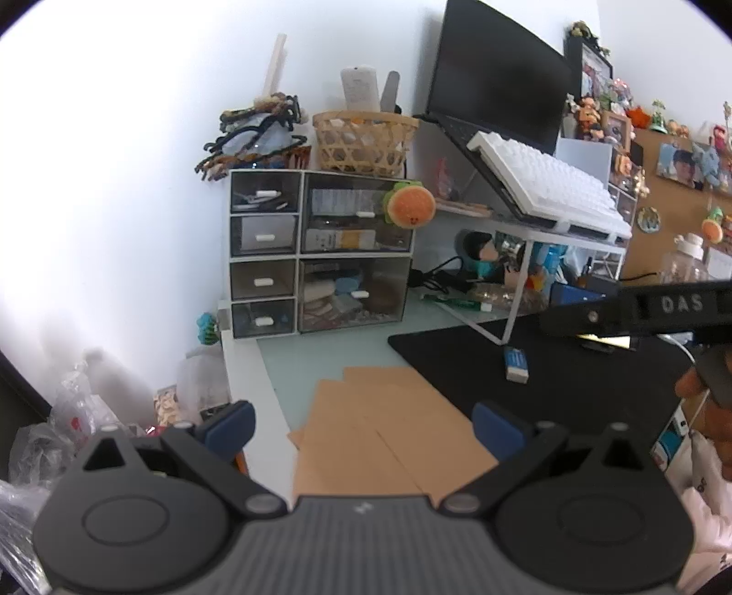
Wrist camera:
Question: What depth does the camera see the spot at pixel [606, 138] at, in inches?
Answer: 21.0 in

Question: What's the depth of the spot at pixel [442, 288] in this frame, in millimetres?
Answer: 571 mm

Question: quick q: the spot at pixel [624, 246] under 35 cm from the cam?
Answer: Nope

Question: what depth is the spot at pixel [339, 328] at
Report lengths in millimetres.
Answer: 415 mm

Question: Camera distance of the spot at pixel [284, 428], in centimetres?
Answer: 24.6 cm

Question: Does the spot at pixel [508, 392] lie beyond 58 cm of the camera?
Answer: Nope

